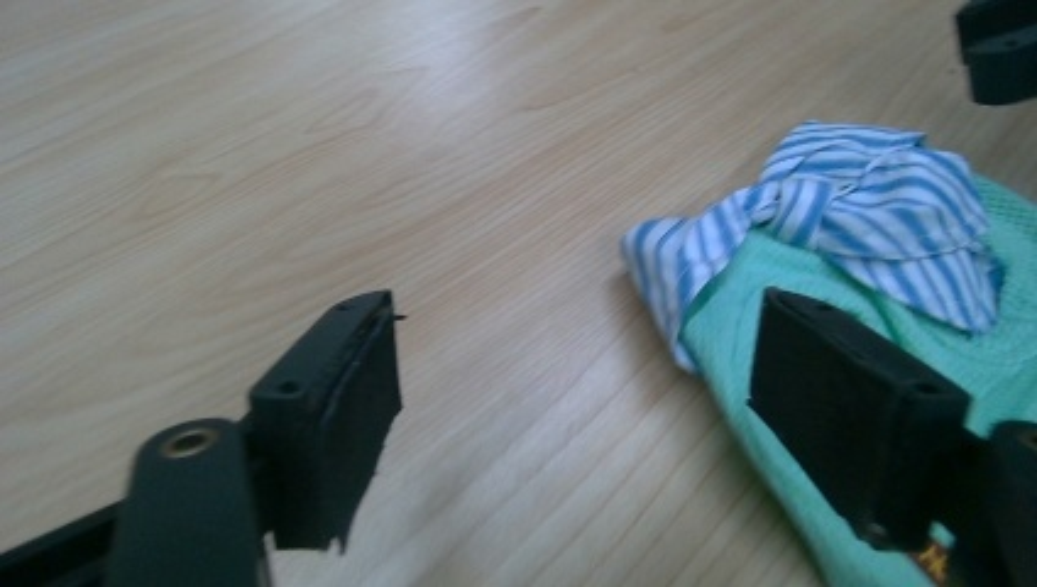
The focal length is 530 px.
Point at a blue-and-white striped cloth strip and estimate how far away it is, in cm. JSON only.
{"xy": [862, 196], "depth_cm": 17.7}
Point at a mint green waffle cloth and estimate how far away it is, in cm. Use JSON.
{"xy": [989, 363], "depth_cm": 16.6}
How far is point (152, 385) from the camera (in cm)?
16.1
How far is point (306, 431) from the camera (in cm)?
6.6
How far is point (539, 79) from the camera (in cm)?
23.7
